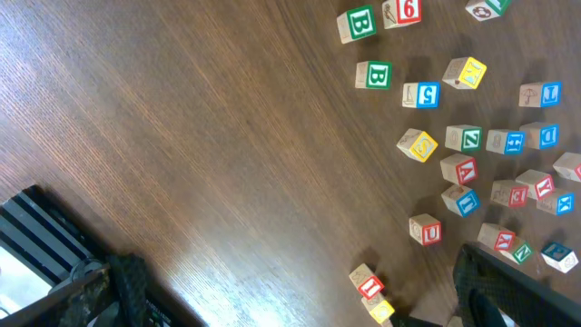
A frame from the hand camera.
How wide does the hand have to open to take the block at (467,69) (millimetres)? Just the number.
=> 43
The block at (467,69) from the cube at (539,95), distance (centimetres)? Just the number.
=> 12.6
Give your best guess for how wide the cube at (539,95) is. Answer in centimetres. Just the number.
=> 3.1
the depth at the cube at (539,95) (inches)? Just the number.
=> 15.5
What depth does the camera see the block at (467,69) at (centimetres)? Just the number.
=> 36.0
